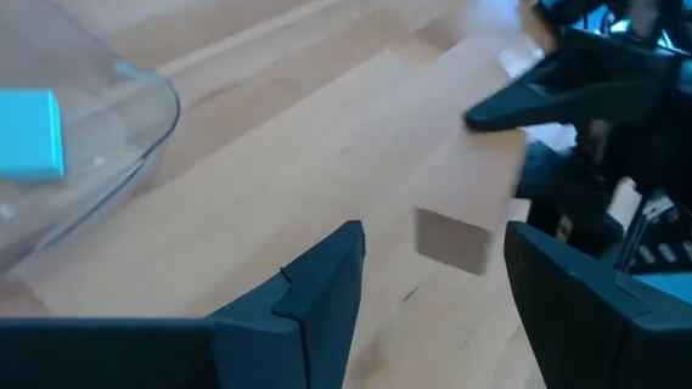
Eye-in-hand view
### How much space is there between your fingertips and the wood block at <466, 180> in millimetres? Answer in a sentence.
Distance from the claw tips to the wood block at <466, 180> is estimated at 50 millimeters.

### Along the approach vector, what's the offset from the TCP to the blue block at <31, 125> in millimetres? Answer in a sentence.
In the gripper's forward direction, the gap from the tips to the blue block at <31, 125> measures 178 millimeters.

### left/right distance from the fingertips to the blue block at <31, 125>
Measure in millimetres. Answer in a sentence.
The lateral shift required before the jaws line up with the blue block at <31, 125> is 271 millimeters to the left.

